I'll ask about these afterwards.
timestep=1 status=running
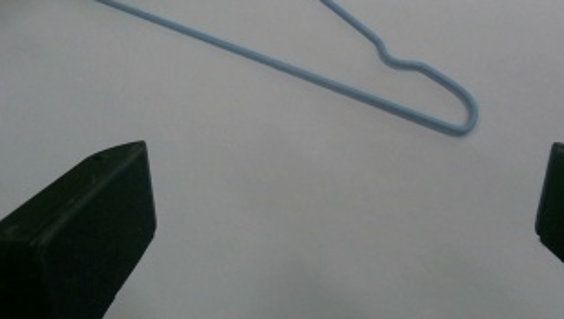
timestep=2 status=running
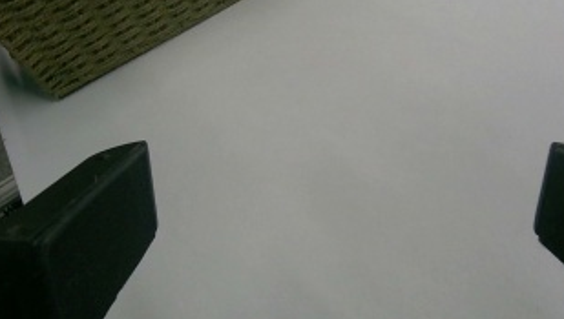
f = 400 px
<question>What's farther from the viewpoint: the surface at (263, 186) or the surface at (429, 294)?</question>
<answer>The surface at (263, 186).</answer>
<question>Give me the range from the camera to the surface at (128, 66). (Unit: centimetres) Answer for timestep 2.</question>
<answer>Approx. 39.6 centimetres.</answer>
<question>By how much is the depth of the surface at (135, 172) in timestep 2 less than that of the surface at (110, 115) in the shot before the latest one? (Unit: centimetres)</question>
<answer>18.8 centimetres.</answer>
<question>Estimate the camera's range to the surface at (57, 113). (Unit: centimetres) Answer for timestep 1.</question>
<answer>Approx. 28.0 centimetres.</answer>
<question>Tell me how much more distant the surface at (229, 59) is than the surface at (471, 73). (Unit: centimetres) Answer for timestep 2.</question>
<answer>Approx. 7.1 centimetres.</answer>
